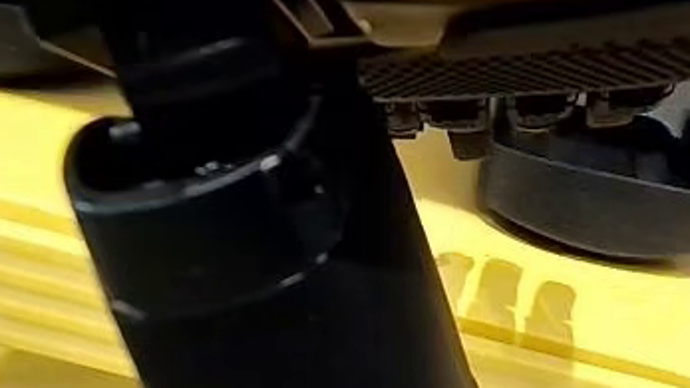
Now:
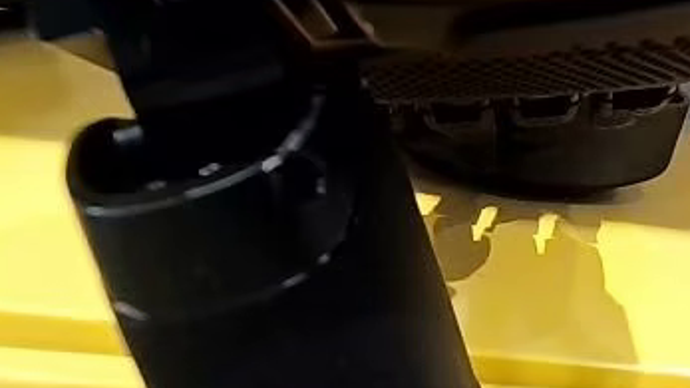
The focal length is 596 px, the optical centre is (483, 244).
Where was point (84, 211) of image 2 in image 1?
on the gripper
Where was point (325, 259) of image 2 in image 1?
on the gripper
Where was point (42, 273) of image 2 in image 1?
hidden
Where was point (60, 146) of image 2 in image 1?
hidden
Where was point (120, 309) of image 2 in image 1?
on the gripper
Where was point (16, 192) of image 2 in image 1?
hidden
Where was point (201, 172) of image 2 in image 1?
on the gripper
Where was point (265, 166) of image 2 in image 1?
on the gripper
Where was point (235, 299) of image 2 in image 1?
on the gripper
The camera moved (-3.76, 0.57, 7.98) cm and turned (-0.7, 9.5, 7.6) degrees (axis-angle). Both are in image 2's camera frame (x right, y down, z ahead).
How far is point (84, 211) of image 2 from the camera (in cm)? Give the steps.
In image 1: it moves with the camera, so can't triangulate
Depth by eye ≈ 5.1 cm
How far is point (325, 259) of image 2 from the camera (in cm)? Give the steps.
In image 1: it moves with the camera, so can't triangulate
Depth by eye ≈ 5.8 cm
